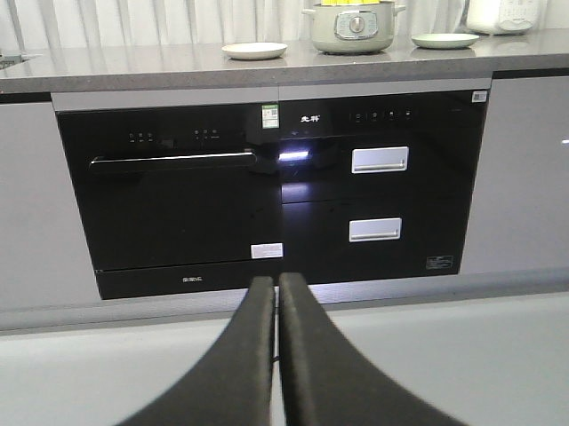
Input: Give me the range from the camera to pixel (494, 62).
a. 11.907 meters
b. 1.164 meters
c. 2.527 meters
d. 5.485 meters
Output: b
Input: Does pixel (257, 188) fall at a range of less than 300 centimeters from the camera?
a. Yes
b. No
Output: a
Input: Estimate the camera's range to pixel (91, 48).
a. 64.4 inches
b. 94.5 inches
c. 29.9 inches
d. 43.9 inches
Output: a
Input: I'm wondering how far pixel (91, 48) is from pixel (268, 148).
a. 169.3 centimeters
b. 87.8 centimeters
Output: b
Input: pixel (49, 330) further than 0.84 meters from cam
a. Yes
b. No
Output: a
